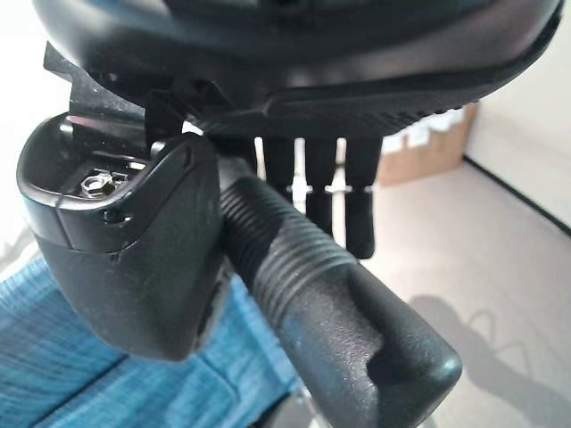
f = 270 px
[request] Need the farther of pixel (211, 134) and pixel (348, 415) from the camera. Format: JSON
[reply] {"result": "pixel (211, 134)"}
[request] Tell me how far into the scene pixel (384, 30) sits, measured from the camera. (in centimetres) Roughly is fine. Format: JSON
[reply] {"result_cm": 4}
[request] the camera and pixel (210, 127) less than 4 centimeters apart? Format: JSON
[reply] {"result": false}
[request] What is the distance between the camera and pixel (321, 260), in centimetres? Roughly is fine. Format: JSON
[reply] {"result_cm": 7}
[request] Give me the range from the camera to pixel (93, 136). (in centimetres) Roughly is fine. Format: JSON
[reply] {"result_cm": 6}
